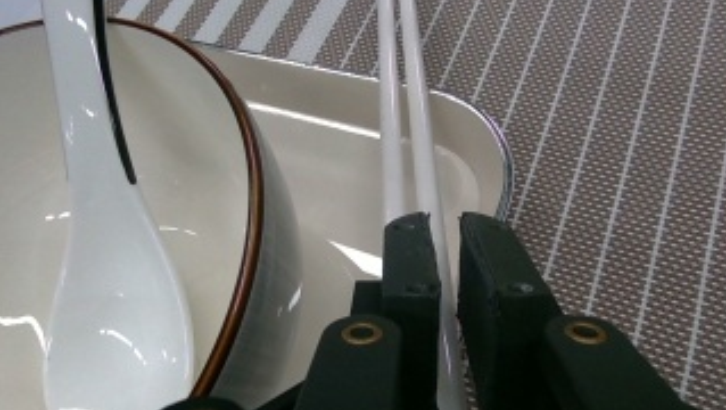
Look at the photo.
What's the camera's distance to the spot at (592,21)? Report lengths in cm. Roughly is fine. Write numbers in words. seventeen centimetres
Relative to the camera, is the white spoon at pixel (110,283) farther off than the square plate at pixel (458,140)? no
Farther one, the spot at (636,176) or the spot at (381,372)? the spot at (636,176)
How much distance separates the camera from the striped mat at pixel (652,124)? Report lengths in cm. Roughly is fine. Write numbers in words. fifteen centimetres
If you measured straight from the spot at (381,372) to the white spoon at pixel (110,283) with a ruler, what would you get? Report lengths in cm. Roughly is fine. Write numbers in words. nine centimetres
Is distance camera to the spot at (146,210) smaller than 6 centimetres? no
